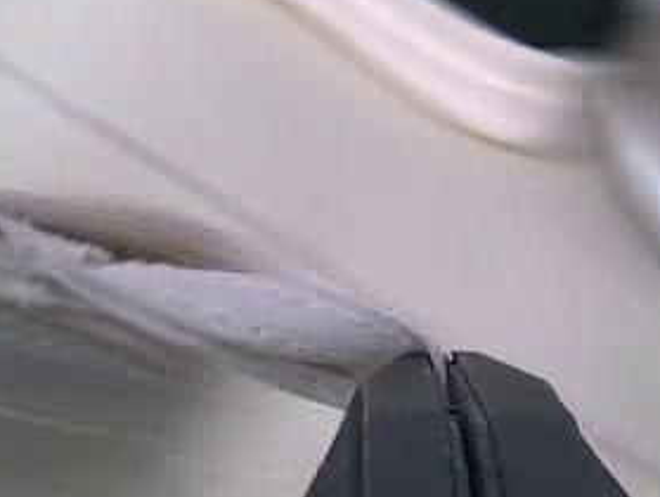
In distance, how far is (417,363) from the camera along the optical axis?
8.9cm

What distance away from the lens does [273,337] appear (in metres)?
0.10

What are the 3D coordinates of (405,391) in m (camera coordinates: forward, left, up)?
(0.081, -0.007, -0.013)

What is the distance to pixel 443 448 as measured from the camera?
0.07 meters

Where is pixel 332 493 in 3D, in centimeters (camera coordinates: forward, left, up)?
(7.0, 0.0, -1.9)

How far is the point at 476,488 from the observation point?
70 millimetres

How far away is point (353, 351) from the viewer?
0.10 metres

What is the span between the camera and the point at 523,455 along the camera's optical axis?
7.2 cm

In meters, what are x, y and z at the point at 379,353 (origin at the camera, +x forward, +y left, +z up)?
(0.097, -0.005, -0.011)

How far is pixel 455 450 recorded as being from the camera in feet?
0.24

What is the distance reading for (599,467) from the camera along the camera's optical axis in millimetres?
71

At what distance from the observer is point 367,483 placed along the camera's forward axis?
68 millimetres
